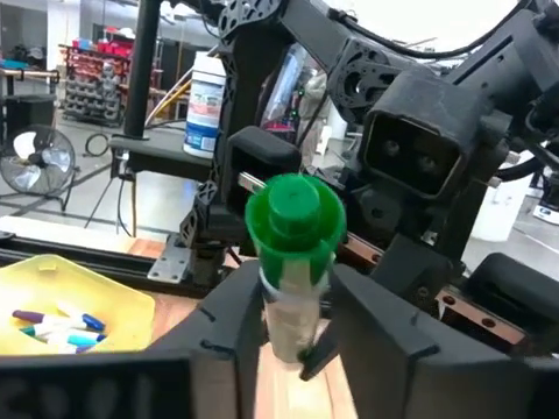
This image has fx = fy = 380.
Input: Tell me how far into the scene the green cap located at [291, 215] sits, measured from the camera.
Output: Depth: 7.2 cm.
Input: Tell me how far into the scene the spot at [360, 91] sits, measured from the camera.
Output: Depth: 28.0 cm.
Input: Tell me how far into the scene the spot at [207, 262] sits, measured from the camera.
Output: Depth: 57.1 cm.
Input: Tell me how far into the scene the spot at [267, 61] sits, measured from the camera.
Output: Depth: 47.5 cm.
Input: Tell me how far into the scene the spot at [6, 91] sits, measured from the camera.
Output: Depth: 385.2 cm.
